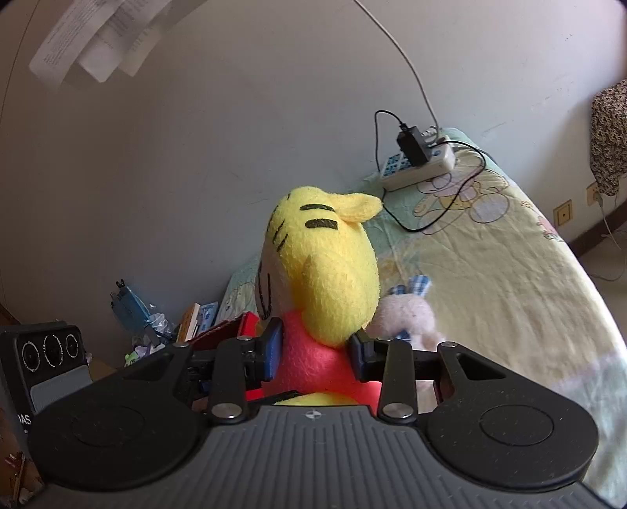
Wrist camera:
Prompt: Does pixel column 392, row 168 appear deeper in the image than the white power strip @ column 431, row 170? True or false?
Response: True

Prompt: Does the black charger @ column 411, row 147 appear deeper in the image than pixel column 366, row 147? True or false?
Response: False

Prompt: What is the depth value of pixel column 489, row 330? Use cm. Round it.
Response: 28cm

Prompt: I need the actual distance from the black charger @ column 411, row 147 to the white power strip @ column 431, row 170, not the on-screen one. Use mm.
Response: 60mm

